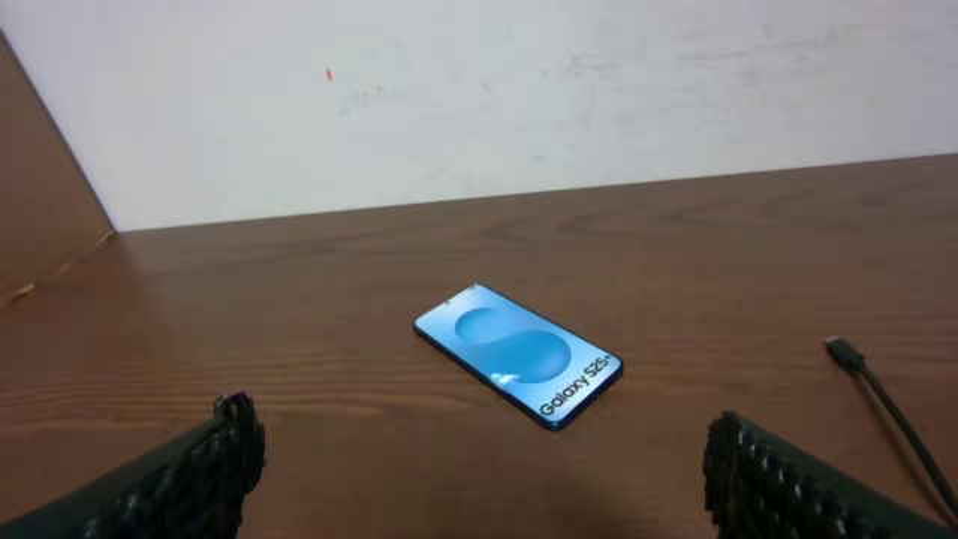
How far left or right should I steer the arm to line up with the black plug at <849, 358>?
A. right by 238 millimeters
B. left by 238 millimeters
A
Fingertips to the phone, what's the distance?
A. 248 millimeters
B. 118 millimeters
A
Tell me whether the jaws would still fall short of the black plug at <849, 358> once pushed 350 millimeters along their axis.
A. Yes
B. No
B
